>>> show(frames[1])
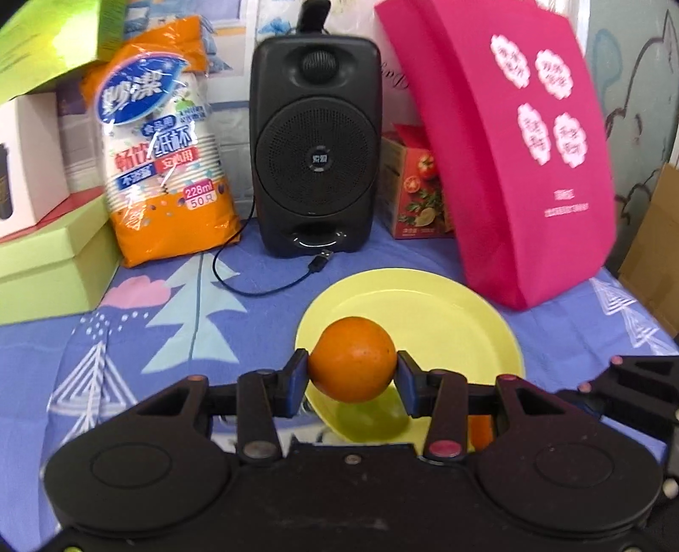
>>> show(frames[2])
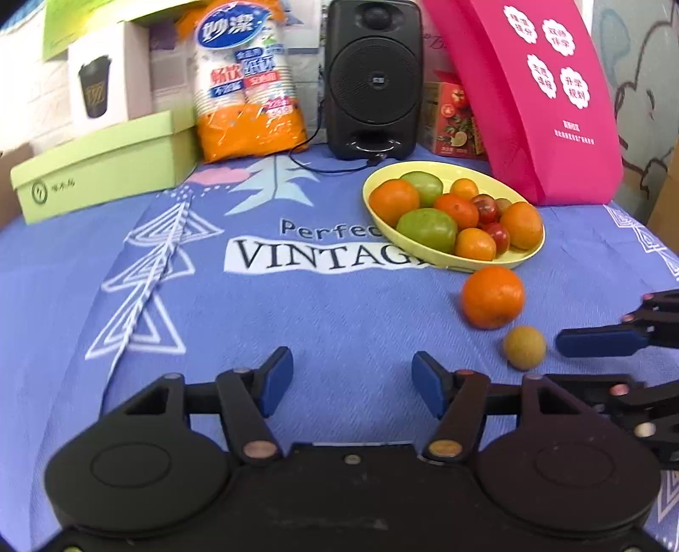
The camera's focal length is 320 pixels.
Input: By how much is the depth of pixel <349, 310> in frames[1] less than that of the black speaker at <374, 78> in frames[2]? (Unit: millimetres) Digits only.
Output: 53
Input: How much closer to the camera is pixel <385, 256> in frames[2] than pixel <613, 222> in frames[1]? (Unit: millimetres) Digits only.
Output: 112
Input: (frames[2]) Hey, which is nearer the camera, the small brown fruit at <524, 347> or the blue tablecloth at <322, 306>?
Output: small brown fruit
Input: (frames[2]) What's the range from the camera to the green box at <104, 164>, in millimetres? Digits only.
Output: 272
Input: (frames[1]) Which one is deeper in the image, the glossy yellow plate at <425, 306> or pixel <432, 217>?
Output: pixel <432, 217>
